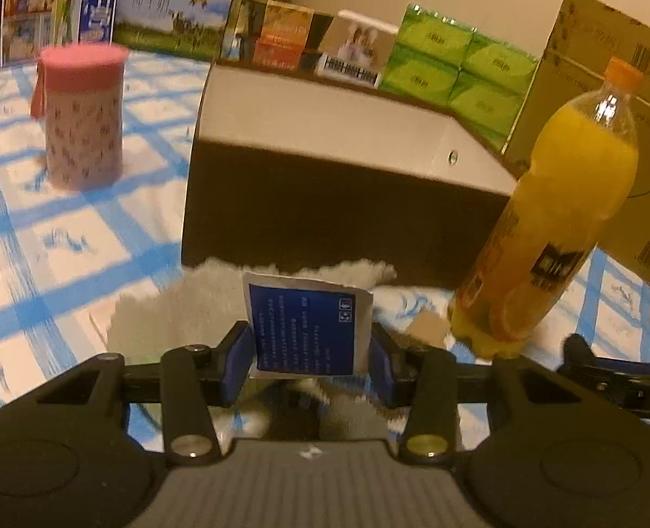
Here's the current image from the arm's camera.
Is the point at x=447, y=403 more distant from the camera than 16 cm? True or false? -> false
Work out which of the point at x=476, y=290 and the point at x=275, y=118 is closer to the camera. Answer in a sentence. -> For the point at x=476, y=290 versus the point at x=275, y=118, closer to the camera is the point at x=476, y=290.
Determine the distance from the point at x=447, y=403 to the point at x=233, y=201. Answer in a sentence. -> As the crow flies, the point at x=447, y=403 to the point at x=233, y=201 is 24.1 cm.
Please compute the straight-line distance between the point at x=476, y=290 and the point at x=275, y=118. Answer in a sentence. -> The straight-line distance between the point at x=476, y=290 and the point at x=275, y=118 is 32.7 cm.
Of the two, the point at x=56, y=61 and the point at x=59, y=392, which one is farther back? Answer in a sentence. -> Comparing how far the point at x=56, y=61 and the point at x=59, y=392 are from the camera, the farther is the point at x=56, y=61.
How far away does the point at x=233, y=201 sit from the point where this was shot? Answer in a sentence. -> The picture puts the point at x=233, y=201 at a depth of 28.5 cm.
What is the direct line distance between the point at x=365, y=229 and the point at x=59, y=392? Answer in a sentence. -> The actual distance between the point at x=365, y=229 and the point at x=59, y=392 is close to 27.5 cm.
